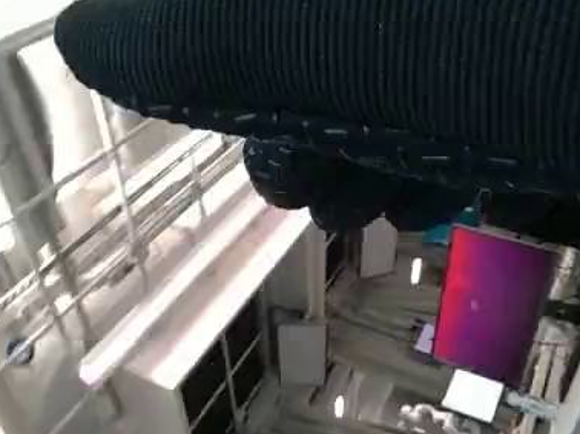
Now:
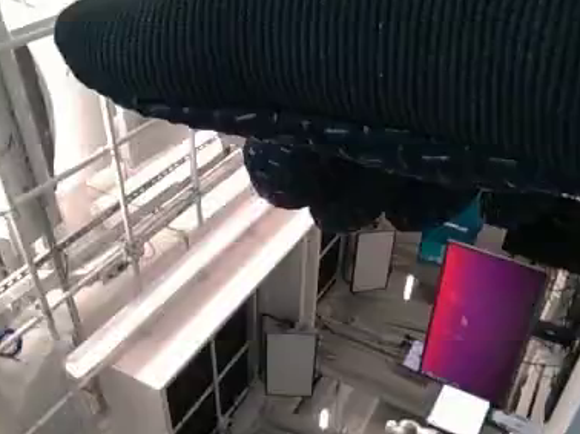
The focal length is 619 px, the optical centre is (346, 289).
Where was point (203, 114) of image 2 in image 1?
on the gripper
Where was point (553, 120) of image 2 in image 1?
on the gripper
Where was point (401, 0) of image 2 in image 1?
moved
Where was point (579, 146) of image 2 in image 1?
on the gripper
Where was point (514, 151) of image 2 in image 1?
on the gripper
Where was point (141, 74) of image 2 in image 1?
on the gripper
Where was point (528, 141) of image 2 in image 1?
on the gripper
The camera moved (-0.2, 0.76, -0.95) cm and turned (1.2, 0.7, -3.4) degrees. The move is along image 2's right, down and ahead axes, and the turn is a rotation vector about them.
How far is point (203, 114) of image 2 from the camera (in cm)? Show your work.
Match in image 1: it moves with the camera, so can't triangulate
Depth by eye ≈ 8.1 cm
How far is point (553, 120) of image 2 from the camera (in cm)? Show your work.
Match in image 1: it moves with the camera, so can't triangulate
Depth by eye ≈ 6.1 cm
